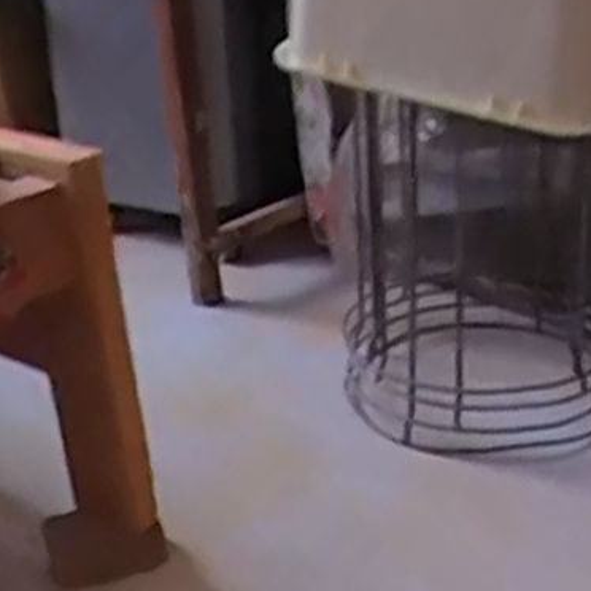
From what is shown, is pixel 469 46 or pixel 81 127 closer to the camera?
pixel 469 46

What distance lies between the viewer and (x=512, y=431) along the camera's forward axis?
112.6cm

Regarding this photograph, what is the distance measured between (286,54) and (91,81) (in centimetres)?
51.5

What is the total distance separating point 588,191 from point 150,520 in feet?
1.814

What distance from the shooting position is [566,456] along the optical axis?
1106 millimetres

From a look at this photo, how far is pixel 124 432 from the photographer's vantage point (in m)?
0.979

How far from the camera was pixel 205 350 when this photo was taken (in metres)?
1.454

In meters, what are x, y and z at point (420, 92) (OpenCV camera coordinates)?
(0.120, -0.194, 1.053)

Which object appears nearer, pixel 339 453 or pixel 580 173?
pixel 580 173

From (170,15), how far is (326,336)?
440mm

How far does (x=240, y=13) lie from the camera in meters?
1.498

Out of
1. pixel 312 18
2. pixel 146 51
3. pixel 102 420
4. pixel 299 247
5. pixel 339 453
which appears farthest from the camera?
pixel 299 247

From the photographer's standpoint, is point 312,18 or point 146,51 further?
point 146,51

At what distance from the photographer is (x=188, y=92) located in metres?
1.417

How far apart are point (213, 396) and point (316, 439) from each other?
0.196 m

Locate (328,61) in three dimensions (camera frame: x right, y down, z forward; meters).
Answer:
(0.033, -0.228, 1.079)

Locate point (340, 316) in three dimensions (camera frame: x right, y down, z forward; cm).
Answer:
(5.6, 2.6, 133.0)

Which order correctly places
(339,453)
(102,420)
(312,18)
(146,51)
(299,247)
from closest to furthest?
(102,420) < (312,18) < (339,453) < (146,51) < (299,247)

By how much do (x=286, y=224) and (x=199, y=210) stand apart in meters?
0.178

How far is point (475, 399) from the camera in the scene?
1133 mm

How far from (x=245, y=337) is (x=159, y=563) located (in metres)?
0.434

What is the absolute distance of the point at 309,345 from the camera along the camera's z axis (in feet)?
4.394

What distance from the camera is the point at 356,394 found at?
4.044 feet
